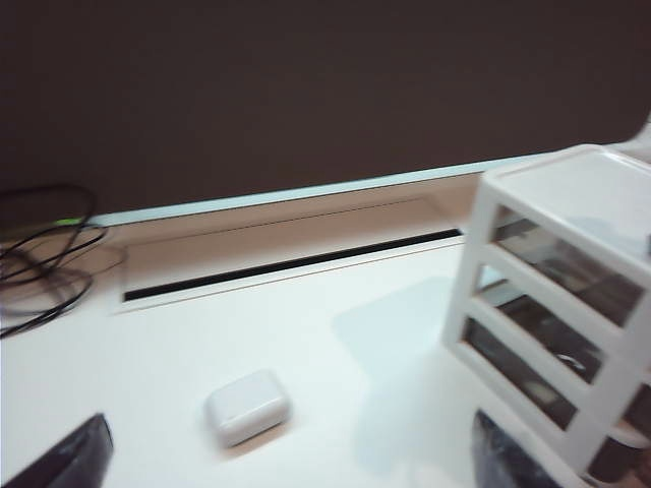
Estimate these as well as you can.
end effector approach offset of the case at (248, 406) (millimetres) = 161
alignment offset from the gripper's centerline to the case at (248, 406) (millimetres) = 51 left and 174 down
